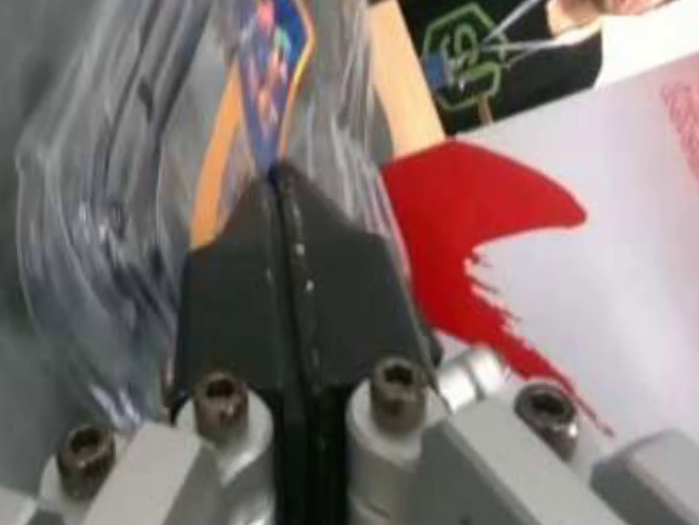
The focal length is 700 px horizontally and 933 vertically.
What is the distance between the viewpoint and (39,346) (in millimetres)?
125

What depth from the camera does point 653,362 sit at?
28.4 cm

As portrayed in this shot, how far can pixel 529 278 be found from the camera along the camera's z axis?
0.316 m

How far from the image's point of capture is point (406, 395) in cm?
9.9

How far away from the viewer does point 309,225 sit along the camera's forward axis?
13.4 cm

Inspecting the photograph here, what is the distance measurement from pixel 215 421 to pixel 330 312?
1.12 inches

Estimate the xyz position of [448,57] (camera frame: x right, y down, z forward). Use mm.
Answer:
(249, -399, 1861)

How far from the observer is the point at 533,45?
1.867 m

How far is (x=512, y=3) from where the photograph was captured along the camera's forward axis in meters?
1.814

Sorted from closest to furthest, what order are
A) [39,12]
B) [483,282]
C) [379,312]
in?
[379,312]
[39,12]
[483,282]

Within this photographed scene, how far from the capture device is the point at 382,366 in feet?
0.335

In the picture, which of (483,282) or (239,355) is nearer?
(239,355)

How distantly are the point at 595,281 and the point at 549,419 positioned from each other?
0.220 meters

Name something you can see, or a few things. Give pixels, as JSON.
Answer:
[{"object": "clear takeout container", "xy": [175, 120]}]

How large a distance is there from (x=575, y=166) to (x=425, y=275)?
2.94 inches

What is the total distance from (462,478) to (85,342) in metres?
0.079

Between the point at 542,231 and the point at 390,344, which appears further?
the point at 542,231

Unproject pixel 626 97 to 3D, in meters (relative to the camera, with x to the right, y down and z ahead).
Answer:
(0.123, -0.057, 0.340)
